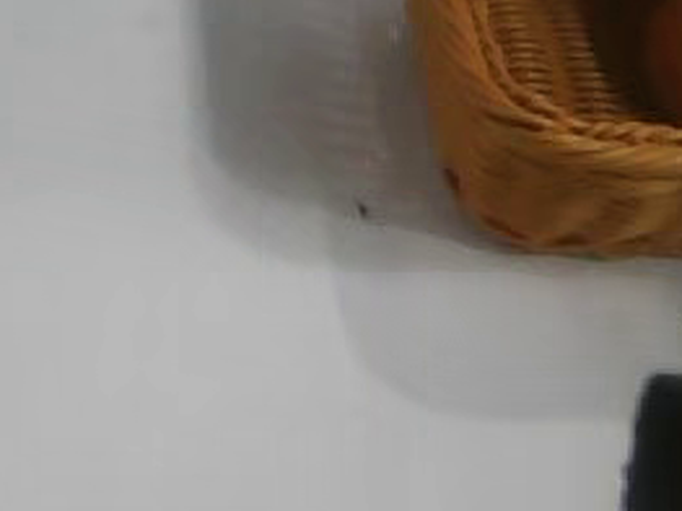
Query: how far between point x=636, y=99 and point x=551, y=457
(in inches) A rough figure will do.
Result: 6 inches
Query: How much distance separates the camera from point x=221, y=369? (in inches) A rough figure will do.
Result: 17 inches
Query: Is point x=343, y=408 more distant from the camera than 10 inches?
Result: yes
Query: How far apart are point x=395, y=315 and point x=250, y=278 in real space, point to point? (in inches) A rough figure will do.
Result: 2 inches
